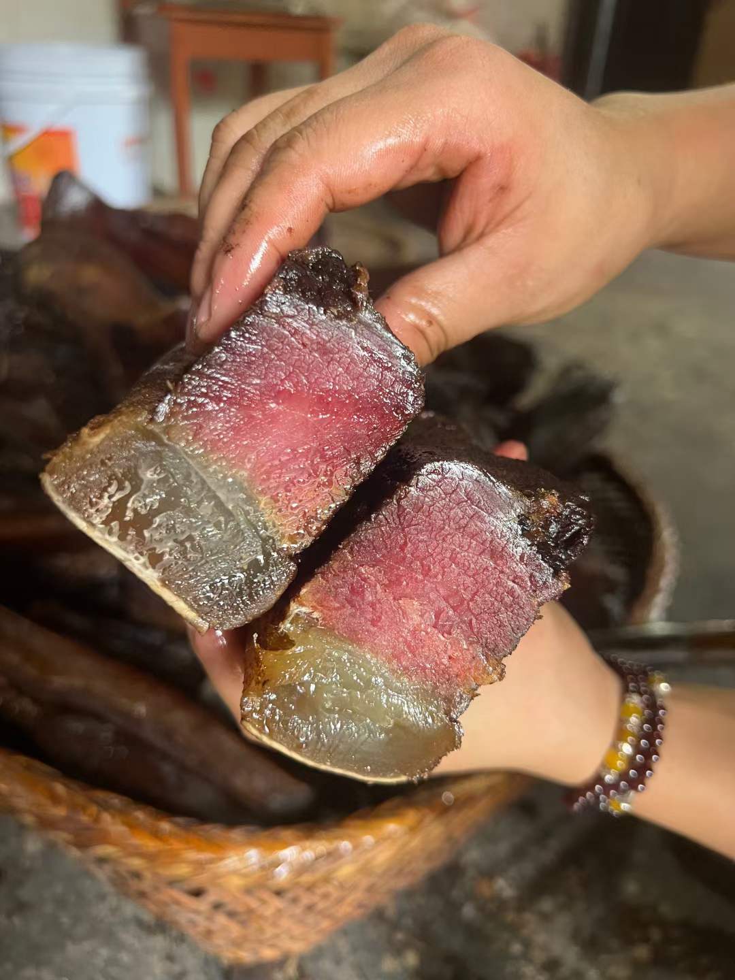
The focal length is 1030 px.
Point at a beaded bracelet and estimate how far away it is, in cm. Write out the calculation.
Location: (629, 741)
Edges: (608, 812), (650, 668)
Size in pixels = sqrt((650 - 608)**2 + (812 - 668)**2) = 150 px
True size ~ 4.2 cm
Depth = focal length * true size / size in pixels = 1030 * 4.2 / 150 = 28.8 cm
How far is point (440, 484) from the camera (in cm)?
22.4
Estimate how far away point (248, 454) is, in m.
0.211
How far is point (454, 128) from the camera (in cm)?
24.5
